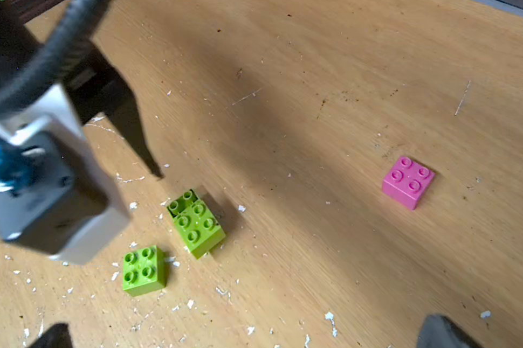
Operator: Someone wants to drag the pink studded plastic brick @ (x=408, y=179) to the lime green lego brick @ (x=143, y=264). Do they drag it right or left in the picture?
(A) left
(B) right
Robot: (A) left
Operator: In the picture, does the path from the pink studded plastic brick @ (x=408, y=179) to the lime green lego brick @ (x=143, y=264) go down or up?
(A) up
(B) down
Robot: (B) down
